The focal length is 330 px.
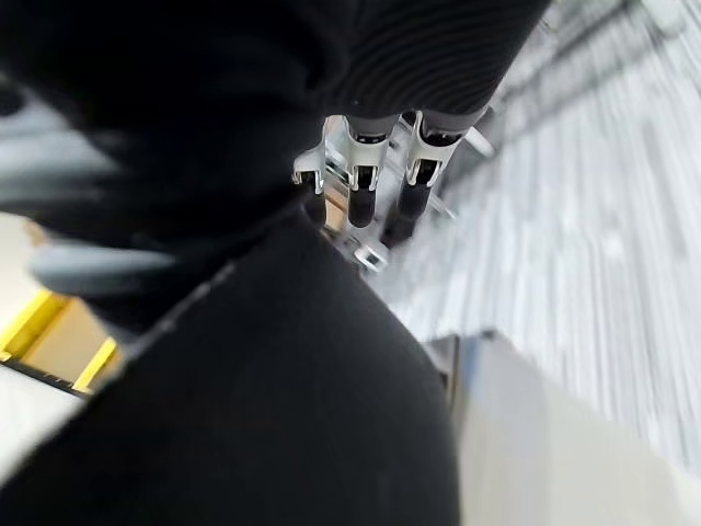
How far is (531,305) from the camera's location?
0.866 meters

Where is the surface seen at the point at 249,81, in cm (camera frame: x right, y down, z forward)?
(-1.3, -2.8, 4.7)

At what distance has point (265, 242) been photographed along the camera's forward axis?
67 millimetres

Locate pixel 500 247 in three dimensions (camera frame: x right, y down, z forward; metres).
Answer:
(0.506, -0.095, 1.057)

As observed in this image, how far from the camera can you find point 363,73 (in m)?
0.067

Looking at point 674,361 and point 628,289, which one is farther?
point 628,289

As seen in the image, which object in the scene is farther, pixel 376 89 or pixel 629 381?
pixel 629 381

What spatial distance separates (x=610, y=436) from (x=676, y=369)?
59.0 centimetres

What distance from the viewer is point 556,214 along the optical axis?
3.091ft

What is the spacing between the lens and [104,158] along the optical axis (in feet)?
0.150

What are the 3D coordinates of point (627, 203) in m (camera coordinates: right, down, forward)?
(0.692, -0.179, 0.798)

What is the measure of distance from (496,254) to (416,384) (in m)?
1.090

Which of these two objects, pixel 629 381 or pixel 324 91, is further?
pixel 629 381

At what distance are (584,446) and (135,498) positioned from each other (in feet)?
0.546

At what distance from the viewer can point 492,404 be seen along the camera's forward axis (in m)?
0.130

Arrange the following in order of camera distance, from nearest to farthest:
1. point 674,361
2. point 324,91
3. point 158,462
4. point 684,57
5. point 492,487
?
point 158,462 < point 324,91 < point 492,487 < point 674,361 < point 684,57

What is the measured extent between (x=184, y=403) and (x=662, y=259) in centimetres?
91.8

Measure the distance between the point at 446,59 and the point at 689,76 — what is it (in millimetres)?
1252

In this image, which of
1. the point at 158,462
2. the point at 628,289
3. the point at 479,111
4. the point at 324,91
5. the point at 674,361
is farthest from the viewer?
the point at 628,289

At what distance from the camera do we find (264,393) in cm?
4.9

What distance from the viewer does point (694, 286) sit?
0.587 metres

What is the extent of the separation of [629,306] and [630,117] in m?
0.592

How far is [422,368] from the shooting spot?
7.7 cm
